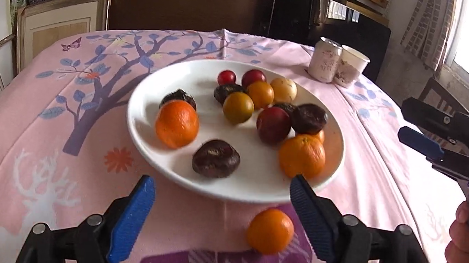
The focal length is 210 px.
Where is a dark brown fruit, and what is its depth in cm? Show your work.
Location: (216, 160)
Edge pixels: (200, 146), (229, 175)
Size in the image = sqrt((229 - 200)^2 + (175 - 146)^2) = 41 px
True size: about 3.7 cm
Distance = focal length * true size / size in the image = 210 * 3.7 / 41 = 19.0 cm
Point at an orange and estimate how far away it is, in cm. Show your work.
Location: (176, 126)
Edge pixels: (162, 106), (191, 141)
Size in the image = sqrt((191 - 162)^2 + (141 - 106)^2) = 45 px
True size: about 4.3 cm
Distance = focal length * true size / size in the image = 210 * 4.3 / 45 = 20.1 cm
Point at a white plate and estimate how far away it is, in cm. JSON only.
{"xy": [258, 180], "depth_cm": 19.6}
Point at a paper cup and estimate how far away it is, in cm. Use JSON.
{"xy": [353, 62], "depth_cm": 38.5}
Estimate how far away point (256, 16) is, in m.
1.048
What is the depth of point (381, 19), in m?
1.063
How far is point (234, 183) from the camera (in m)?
0.188
